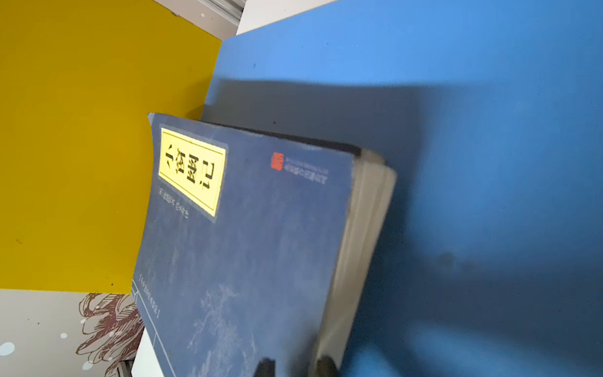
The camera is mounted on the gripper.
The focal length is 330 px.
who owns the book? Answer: Can't tell from the photo.
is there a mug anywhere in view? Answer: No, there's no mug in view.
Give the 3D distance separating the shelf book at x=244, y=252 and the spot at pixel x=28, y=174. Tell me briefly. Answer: It's about 16.6 cm.
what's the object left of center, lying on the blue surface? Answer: It's a thick paperback book with a dark blue cover.
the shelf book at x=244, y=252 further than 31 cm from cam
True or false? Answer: False.
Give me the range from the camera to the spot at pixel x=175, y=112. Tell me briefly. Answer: It's roughly 24.7 cm from the lens.
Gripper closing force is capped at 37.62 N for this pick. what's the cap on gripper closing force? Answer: The closing force is capped at 37.62 N.
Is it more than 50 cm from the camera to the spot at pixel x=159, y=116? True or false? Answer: False.
